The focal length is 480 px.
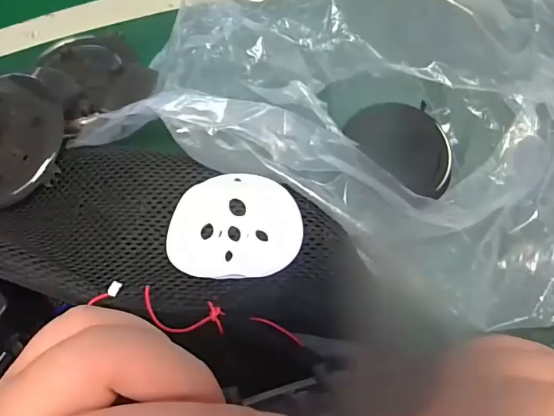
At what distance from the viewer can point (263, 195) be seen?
0.235m

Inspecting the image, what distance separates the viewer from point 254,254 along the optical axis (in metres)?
0.222

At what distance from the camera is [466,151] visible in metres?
0.303

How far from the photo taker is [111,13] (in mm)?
322

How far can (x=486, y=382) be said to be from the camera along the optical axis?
0.113m

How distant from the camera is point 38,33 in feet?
1.047

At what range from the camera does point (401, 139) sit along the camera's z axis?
27.1 centimetres
